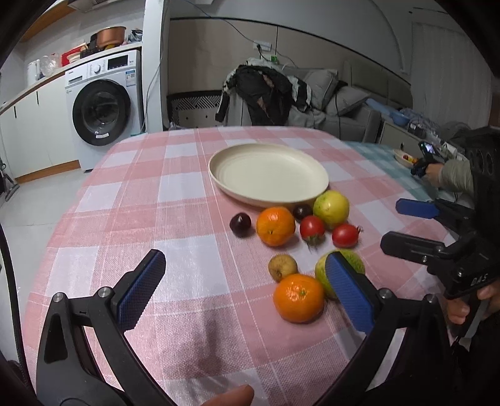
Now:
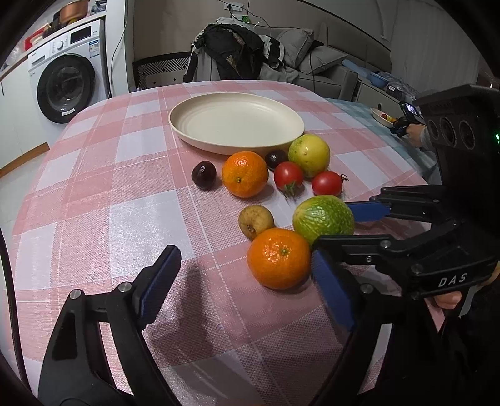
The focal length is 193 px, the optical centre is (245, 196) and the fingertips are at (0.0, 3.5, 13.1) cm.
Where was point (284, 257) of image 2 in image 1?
[302, 297]
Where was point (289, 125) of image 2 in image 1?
[315, 180]
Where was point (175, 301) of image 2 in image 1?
[210, 326]
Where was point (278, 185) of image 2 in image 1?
[303, 236]
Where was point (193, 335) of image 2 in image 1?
[222, 354]
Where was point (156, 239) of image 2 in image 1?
[196, 276]
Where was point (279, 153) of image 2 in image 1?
[305, 207]
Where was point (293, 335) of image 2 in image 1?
[304, 359]
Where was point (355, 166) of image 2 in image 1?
[372, 215]
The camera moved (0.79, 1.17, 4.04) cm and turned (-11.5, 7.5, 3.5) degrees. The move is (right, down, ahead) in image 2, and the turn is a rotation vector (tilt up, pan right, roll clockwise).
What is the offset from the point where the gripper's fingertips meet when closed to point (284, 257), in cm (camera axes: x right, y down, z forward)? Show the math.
Match in image 1: (302, 297)
Lens distortion: too large to triangulate
Depth by eye ≈ 10.6 cm
Right of the camera ≈ 2.3 cm
Down from the camera ≈ 3.5 cm
From the fingertips = (right, down, depth) - fingertips = (2.3, 3.5, 10.6) - (0.0, 3.5, 13.1) = (2.3, 0.0, -2.5) cm
Between the fingers? maybe
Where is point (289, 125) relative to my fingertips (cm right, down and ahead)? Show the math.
Match in image 1: (315, 180)
Lens distortion: too large to triangulate
Depth by eye ≈ 32.5 cm
Right of the camera ≈ 8.1 cm
Down from the camera ≈ -12.9 cm
From the fingertips = (right, down, depth) - fingertips = (8.1, -12.9, 32.5) - (0.0, 3.5, 13.1) = (8.1, -16.4, 19.4) cm
Between the fingers? no
